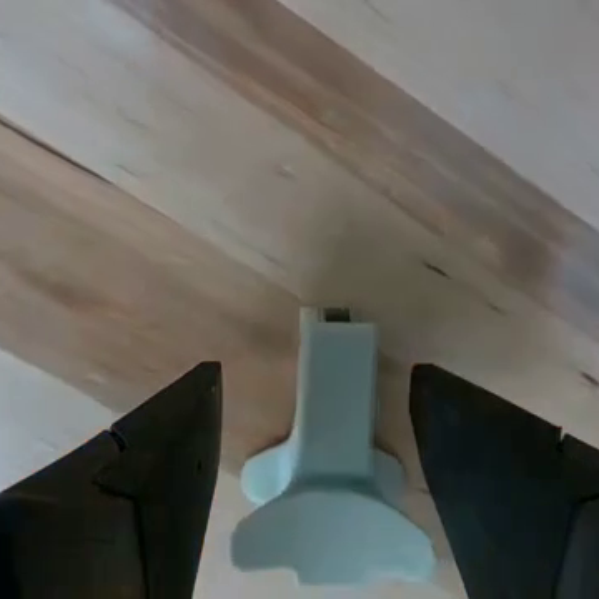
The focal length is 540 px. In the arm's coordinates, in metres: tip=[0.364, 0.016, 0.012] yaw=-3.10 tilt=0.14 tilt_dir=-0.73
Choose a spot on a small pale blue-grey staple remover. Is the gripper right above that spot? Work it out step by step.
Small pale blue-grey staple remover: pixel (318, 448)
Spot straight below the gripper: (324, 398)
Offset right in the image ≈ 0.000 m
Offset up in the image ≈ -0.005 m
Image right, in the arm's axes = (cos(yaw), sin(yaw)) = (cos(-3.10), sin(-3.10)) = (-0.999, -0.042)
Image up, in the arm's axes = (-sin(yaw), cos(yaw)) = (0.042, -0.999)
Move = offset right × image right + offset up × image up = 0.000 × (-0.999, -0.042) + (-0.005) × (0.042, -0.999) = (0.000, 0.005) m
Goal = tip + move = (0.364, 0.016) + (0.000, 0.005) = (0.364, 0.021) m
Distance to move = √(0.000² + 0.005²) = 0.005 m
Lined up (within 0.02 m)? 0.005 < 0.02, so yes
